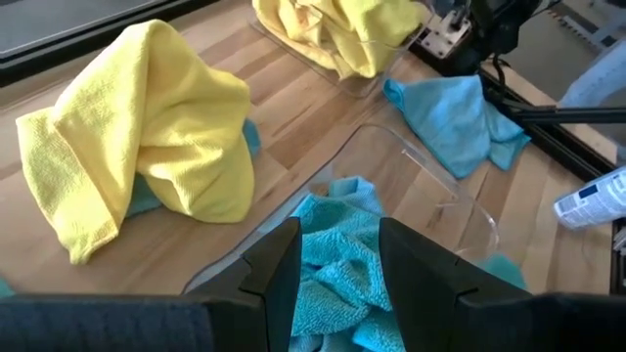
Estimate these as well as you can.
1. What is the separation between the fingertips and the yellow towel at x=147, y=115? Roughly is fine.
23 cm.
